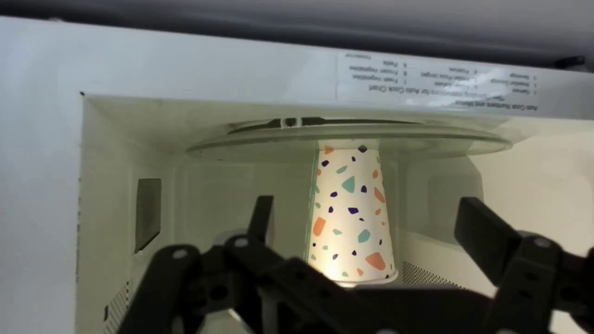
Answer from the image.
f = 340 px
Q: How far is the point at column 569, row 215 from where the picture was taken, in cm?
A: Roughly 26.5 centimeters.
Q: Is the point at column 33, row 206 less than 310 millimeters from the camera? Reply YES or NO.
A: YES
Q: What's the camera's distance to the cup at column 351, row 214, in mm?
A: Around 277 millimeters.
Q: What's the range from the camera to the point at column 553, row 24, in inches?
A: 7.0 inches or so.
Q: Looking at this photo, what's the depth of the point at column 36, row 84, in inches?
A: 5.3 inches.
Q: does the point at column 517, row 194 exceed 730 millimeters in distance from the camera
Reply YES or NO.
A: NO
